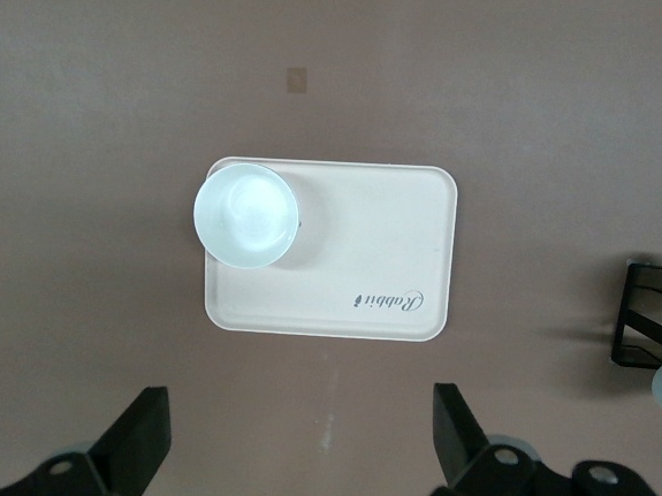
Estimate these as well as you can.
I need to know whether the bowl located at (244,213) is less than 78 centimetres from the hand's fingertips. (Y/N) Y
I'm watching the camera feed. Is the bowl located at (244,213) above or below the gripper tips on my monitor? above
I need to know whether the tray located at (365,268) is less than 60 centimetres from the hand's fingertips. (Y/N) Y
